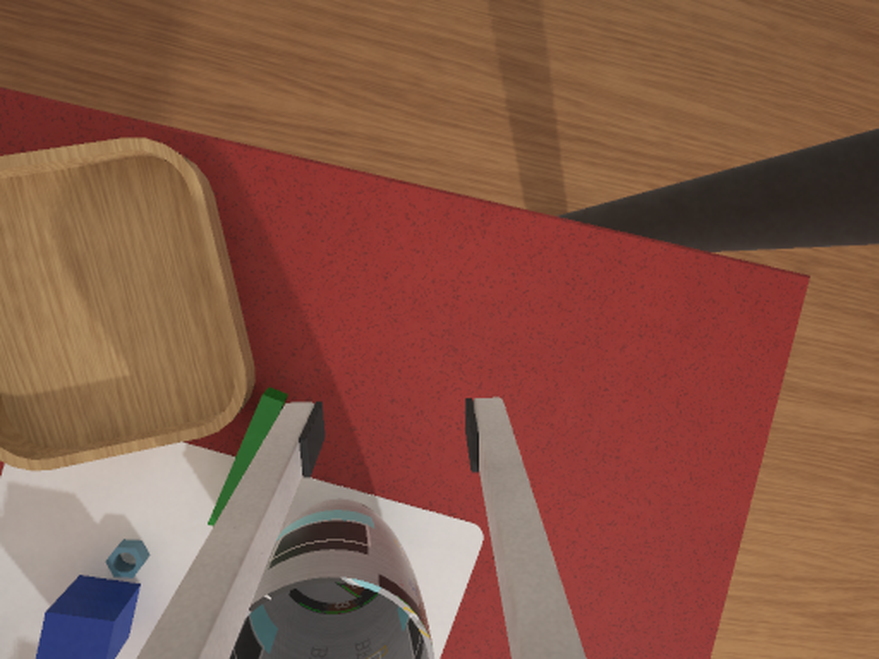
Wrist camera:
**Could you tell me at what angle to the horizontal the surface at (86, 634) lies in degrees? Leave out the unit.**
0

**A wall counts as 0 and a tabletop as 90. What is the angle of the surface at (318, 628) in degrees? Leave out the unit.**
13

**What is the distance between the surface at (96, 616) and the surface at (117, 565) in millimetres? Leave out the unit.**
26

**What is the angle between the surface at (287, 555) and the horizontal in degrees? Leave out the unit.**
88

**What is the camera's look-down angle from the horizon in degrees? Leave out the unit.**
80

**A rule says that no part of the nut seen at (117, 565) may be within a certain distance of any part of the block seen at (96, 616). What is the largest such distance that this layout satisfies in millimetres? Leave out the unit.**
7

